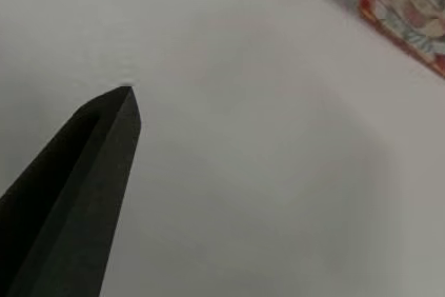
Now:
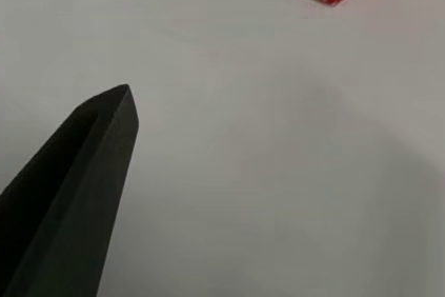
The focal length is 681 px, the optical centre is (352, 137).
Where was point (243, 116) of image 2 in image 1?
[361, 177]
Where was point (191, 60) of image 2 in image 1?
[319, 113]
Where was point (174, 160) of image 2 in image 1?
[294, 207]
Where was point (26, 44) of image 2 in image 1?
[167, 69]
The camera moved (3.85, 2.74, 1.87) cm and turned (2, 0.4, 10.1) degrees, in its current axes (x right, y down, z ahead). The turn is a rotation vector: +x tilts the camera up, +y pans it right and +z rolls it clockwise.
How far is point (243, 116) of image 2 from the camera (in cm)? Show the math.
In image 1: (361, 177)
Lens distortion: small
With the camera's turn undone = (361, 177) rotated by (-2, -0.4, -10.1) degrees = (365, 199)
Disparity in x = 365 − 243 = 122 px
Pixels from centre = 365 − 352 = 13 px
Depth = (focal length × move right − pixels from centre × move ahead) ÷ disparity = (681 × 3.85 − 13 × 1.87) ÷ 122 = (2621.85 − 24.31) ÷ 122 = 2597.54 ÷ 122 = 21.3 cm
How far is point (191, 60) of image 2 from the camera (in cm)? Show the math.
In image 1: (319, 113)
Lens distortion: small
With the camera's turn undone = (319, 113) rotated by (-2, -0.4, -10.1) degrees = (313, 143)
Disparity in x = 313 − 191 = 122 px
Pixels from centre = 313 − 352 = -39 px
Depth = (focal length × move right − pixels from centre × move ahead) ÷ disparity = (681 × 3.85 − (-39) × 1.87) ÷ 122 = (2621.85 − (-72.93)) ÷ 122 = 2694.78 ÷ 122 = 22.1 cm
